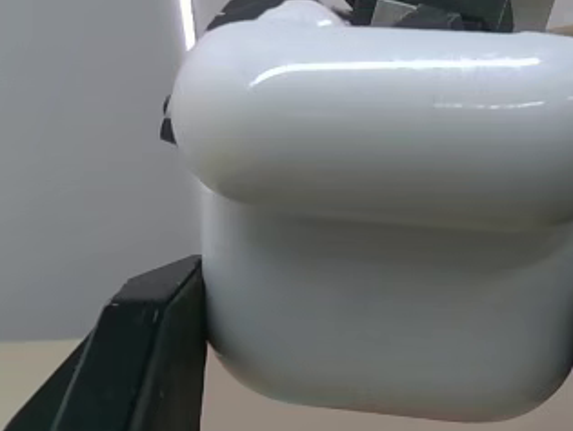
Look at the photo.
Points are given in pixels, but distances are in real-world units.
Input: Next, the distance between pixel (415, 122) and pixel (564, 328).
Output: ~3.6 centimetres.
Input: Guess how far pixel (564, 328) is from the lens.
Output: ~8.7 centimetres.
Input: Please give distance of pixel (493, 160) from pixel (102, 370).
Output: ~4.3 centimetres.
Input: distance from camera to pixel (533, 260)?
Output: ~8.4 centimetres.
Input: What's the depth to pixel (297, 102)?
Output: ~7.2 centimetres.
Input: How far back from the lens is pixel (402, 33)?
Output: ~7.6 centimetres.
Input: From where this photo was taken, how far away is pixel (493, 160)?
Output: ~6.9 centimetres.
